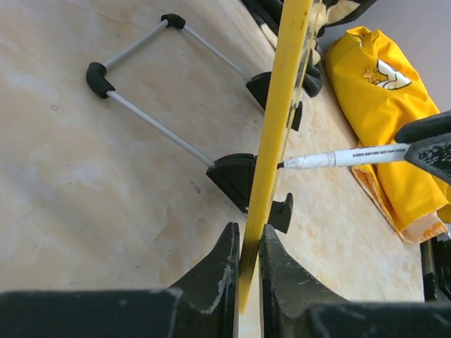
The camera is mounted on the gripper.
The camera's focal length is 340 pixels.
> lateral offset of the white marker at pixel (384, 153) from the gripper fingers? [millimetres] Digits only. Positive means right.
76
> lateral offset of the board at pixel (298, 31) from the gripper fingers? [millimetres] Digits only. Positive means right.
12
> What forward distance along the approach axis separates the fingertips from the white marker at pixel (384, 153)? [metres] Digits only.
0.058
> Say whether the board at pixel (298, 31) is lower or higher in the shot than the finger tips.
higher
